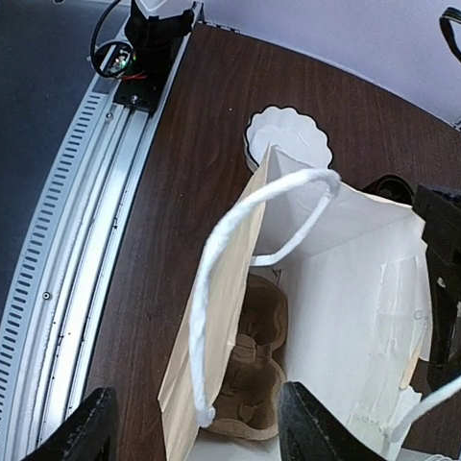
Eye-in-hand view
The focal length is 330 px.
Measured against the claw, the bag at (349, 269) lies right.
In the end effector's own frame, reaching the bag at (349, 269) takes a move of 134 mm right, 51 mm down and 163 mm forward.
